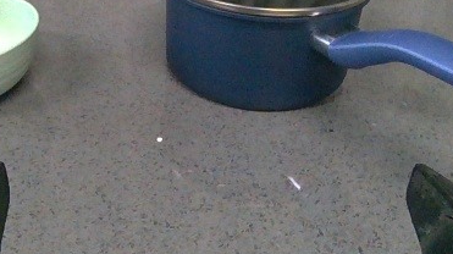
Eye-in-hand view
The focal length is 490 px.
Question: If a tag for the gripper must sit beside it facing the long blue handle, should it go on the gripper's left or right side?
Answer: right

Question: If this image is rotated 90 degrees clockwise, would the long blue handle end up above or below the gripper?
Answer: below

